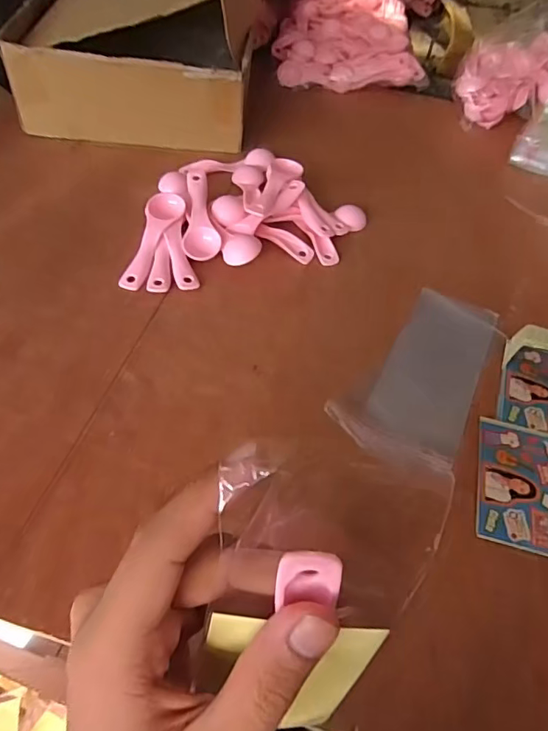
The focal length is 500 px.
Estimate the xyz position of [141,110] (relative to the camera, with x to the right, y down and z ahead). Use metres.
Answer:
(-0.151, -0.292, 0.577)

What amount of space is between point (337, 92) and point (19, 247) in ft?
1.703

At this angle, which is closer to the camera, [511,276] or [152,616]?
[152,616]

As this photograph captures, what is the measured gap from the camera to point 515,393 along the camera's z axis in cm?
40.2

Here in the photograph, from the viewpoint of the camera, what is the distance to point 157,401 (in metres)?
0.378

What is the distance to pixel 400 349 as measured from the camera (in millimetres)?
427

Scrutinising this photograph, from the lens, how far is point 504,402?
397 mm

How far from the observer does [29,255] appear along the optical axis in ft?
1.527

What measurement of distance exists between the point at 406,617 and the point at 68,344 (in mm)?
314

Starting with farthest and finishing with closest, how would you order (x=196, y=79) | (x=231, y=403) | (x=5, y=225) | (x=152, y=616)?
(x=196, y=79)
(x=5, y=225)
(x=231, y=403)
(x=152, y=616)

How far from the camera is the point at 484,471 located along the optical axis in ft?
1.166

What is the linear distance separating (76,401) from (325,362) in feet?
0.640

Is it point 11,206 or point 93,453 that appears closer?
point 93,453

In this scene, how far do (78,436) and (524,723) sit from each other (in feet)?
1.039

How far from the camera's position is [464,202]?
576 millimetres

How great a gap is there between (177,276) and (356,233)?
19.4cm

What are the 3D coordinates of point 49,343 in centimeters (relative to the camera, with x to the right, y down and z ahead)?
(-18.1, -1.8, 40.7)

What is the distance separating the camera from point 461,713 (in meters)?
0.268

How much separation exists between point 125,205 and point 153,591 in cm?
46.0

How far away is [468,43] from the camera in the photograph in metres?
0.757

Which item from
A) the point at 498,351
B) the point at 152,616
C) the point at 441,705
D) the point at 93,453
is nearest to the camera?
the point at 152,616

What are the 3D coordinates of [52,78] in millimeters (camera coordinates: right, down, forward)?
(-240, -311, 546)
